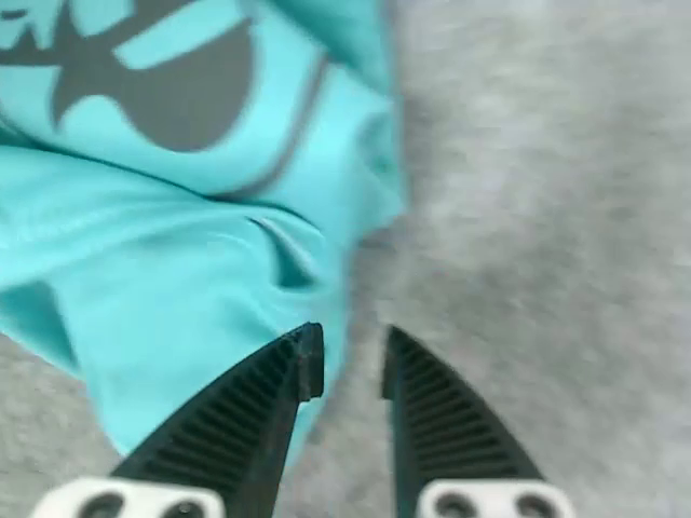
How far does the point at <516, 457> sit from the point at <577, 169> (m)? Roughly 0.138 m.
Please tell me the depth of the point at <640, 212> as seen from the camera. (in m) Roughly 0.198 m.
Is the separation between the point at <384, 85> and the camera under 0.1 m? No.
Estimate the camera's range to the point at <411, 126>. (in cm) Roughly 17.7 cm.
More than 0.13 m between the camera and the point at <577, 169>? Yes.
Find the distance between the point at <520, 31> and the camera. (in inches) Roughly 6.7 in.
